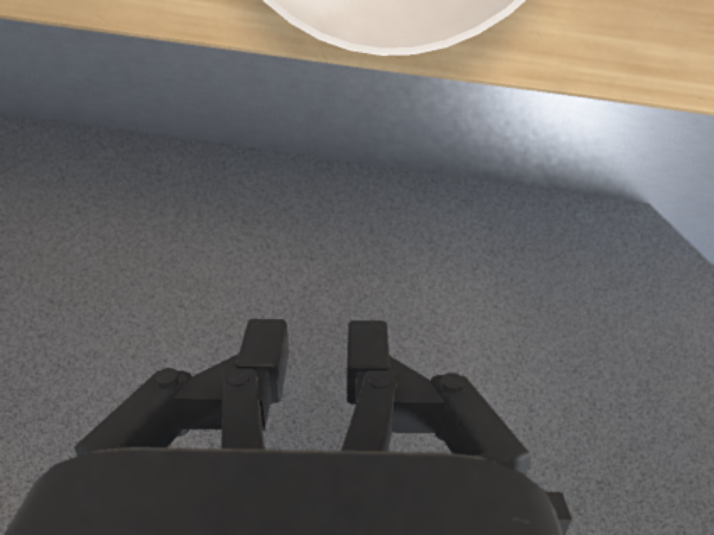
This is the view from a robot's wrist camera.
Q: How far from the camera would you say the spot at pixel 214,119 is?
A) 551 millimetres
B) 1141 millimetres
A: B
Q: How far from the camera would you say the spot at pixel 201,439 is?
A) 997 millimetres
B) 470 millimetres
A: B
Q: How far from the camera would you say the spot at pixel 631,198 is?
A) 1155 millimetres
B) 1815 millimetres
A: A
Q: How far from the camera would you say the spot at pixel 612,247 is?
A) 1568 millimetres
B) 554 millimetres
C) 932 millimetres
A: C
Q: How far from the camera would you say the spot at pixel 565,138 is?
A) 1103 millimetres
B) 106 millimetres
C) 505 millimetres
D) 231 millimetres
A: A
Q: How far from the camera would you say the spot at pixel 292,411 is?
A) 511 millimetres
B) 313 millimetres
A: A
